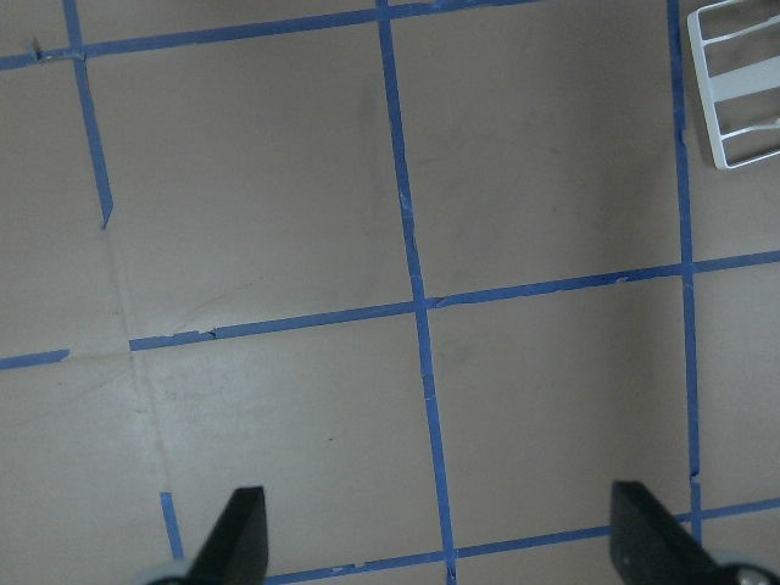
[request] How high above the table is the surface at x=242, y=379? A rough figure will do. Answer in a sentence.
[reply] Its height is 0 centimeters.
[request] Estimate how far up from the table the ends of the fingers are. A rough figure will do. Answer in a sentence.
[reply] I'd estimate 33 centimeters.
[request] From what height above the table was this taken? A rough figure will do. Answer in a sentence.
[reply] The camera is at 48 centimeters.
